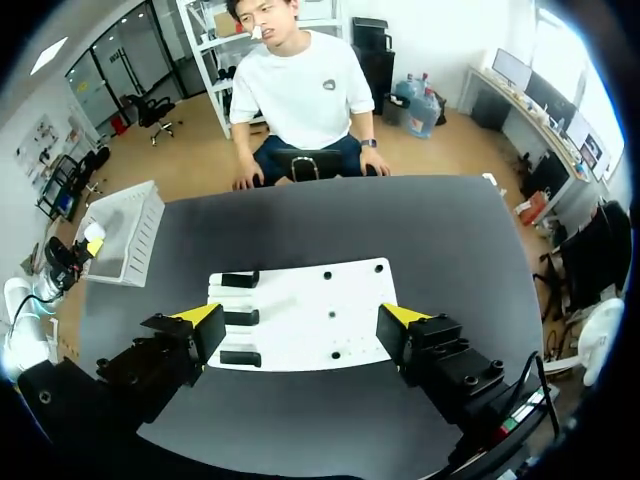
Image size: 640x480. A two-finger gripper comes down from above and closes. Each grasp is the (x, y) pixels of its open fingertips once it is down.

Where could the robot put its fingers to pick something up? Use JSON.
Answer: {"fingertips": [[243, 295], [244, 270]]}

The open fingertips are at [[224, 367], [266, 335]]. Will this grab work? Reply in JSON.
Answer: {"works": false, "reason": "slips"}

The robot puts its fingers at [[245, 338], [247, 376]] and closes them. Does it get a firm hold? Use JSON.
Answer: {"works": true}

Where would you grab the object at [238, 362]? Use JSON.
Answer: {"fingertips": [[245, 344], [245, 370]]}

